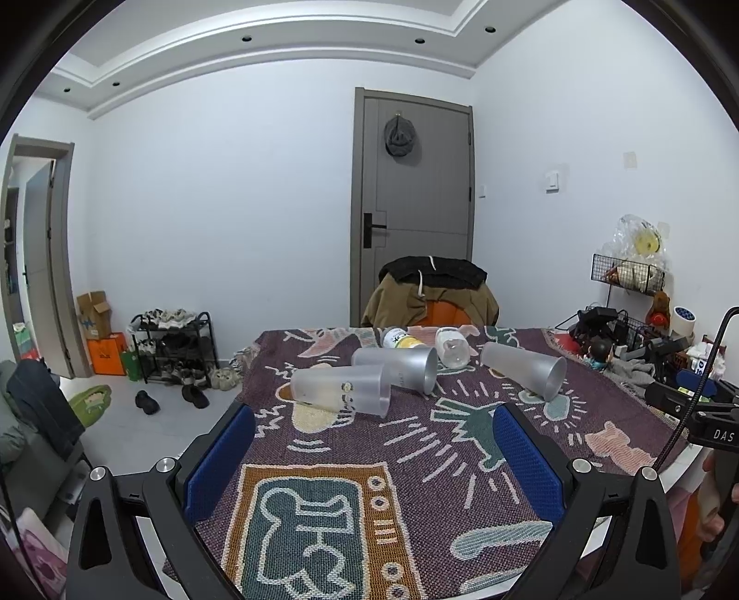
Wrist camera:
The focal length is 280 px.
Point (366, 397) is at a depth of 0.40 meters.
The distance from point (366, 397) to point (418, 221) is 1.68 meters.
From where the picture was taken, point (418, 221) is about 1.85 meters away.
